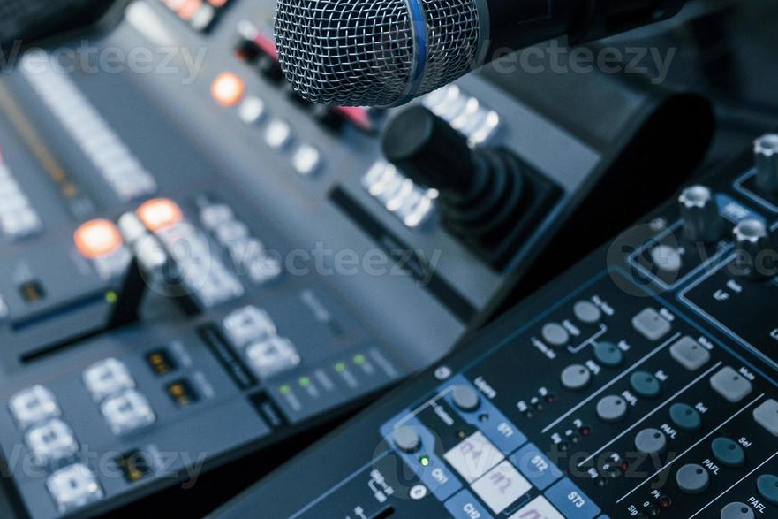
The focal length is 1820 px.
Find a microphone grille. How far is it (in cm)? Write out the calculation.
Pixel: (374, 28)
Edge pixels: (275, 43), (478, 12)
Apparent span = √((478 − 275)² + (43 − 12)²) = 205 px
Actual span ≈ 7.5 cm
Depth = focal length × actual span ÷ apparent span = 1820 × 7.5 ÷ 205 = 66.6 cm
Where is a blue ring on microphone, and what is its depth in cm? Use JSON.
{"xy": [414, 19], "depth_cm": 64.8}
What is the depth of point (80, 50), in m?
1.132
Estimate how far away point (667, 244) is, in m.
0.792
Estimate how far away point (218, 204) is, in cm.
95.4
